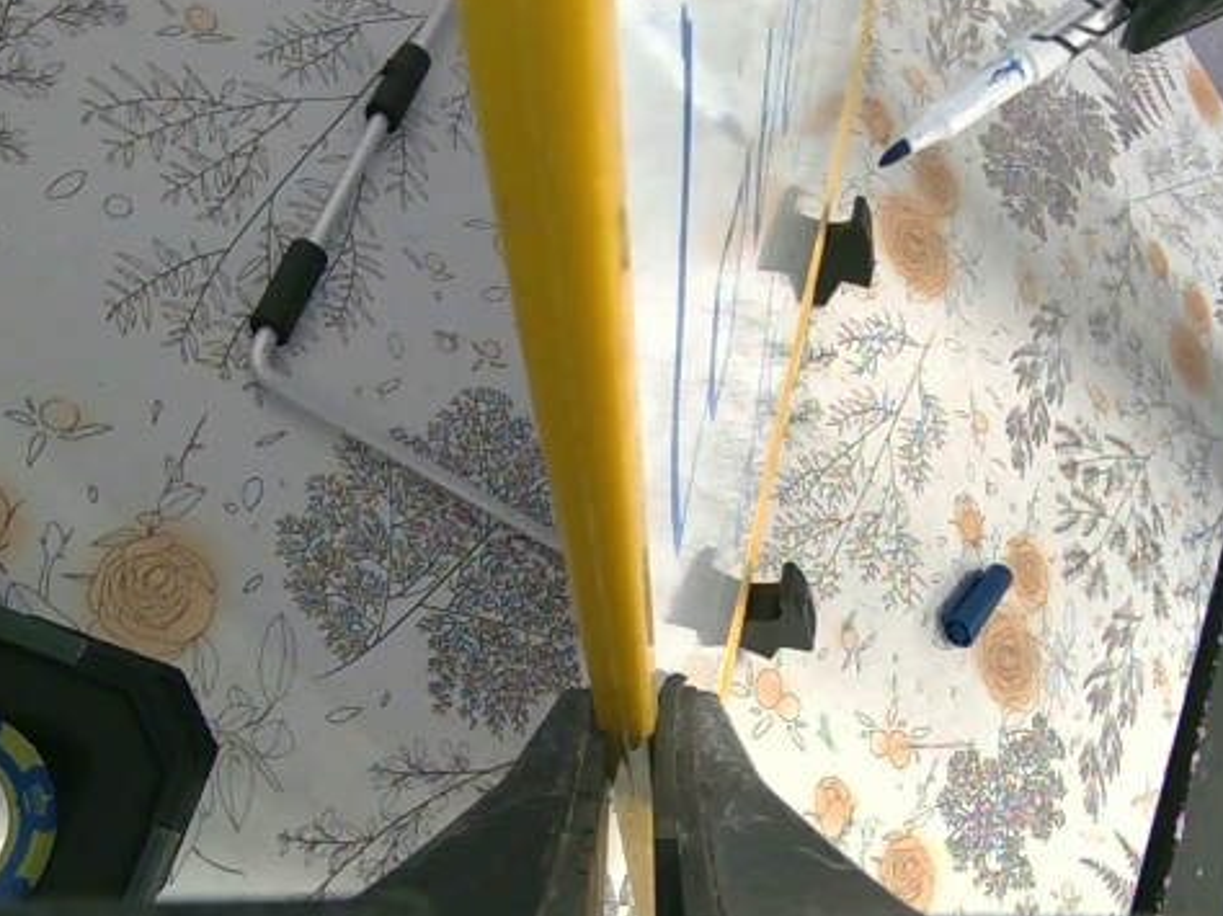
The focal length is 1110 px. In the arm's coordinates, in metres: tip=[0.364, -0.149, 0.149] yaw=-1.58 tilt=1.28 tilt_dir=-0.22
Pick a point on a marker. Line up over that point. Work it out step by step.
Marker: pixel (1061, 37)
Where the gripper would land: (305, 818)
Error right in the picture ≈ 0.083 m
Error up in the picture ≈ 0.145 m
Picture right, in the arm's axes = (cos(yaw), sin(yaw)) = (cos(-1.58), sin(-1.58)) = (-0.009, -1.000)
Picture up, in the arm's axes = (-sin(yaw), cos(yaw)) = (1.000, -0.009)
Move = error right × picture right + error up × picture up = 0.083 × (-0.009, -1.000) + 0.145 × (1.000, -0.009) = (0.144, -0.084) m
Target = tip + move = (0.364, -0.149) + (0.144, -0.084) = (0.508, -0.233) m
Distance to move = √(0.144² + (-0.084)²) = 0.167 m
Lined up before moving (within 0.02 m)? 0.167 ≥ 0.02, so no
